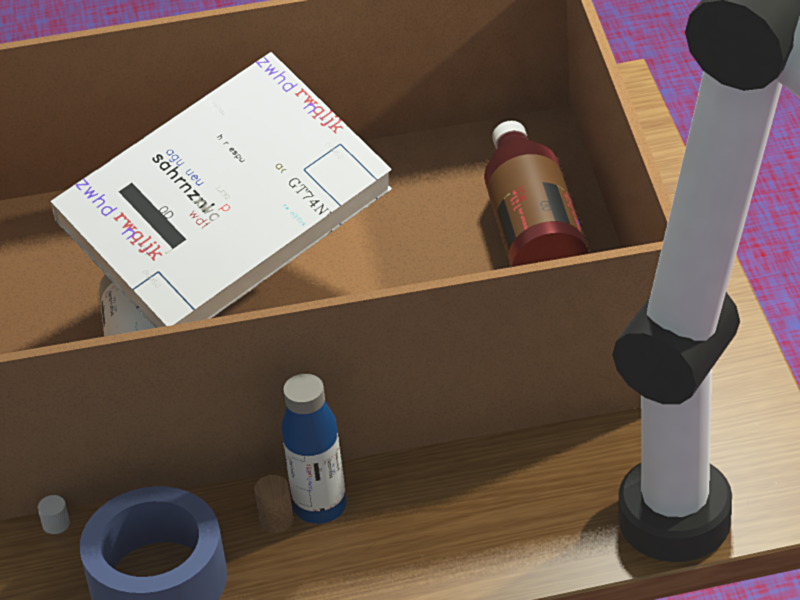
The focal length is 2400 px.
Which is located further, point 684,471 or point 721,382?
point 721,382

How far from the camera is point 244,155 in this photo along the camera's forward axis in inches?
79.30

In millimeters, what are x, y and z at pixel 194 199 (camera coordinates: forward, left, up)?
(1992, 171, 83)

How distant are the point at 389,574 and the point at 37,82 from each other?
0.577 meters

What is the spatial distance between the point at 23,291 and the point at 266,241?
0.855 ft

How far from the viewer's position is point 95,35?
2.091 meters

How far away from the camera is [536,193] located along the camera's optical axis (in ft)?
6.715

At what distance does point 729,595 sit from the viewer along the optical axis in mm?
2721

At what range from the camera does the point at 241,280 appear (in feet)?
6.439

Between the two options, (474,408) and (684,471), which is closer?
(684,471)

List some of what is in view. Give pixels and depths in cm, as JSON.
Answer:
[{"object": "cylinder", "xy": [274, 503], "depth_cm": 185.8}]

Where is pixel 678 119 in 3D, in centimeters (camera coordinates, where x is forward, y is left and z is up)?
(334.2, -38.8, 25.2)

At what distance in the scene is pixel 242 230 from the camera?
1.976 m

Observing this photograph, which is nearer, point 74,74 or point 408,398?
point 408,398

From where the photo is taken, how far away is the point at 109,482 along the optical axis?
1905mm

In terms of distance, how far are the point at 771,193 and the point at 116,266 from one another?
1457 millimetres

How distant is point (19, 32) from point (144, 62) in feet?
5.041

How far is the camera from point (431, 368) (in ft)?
6.169
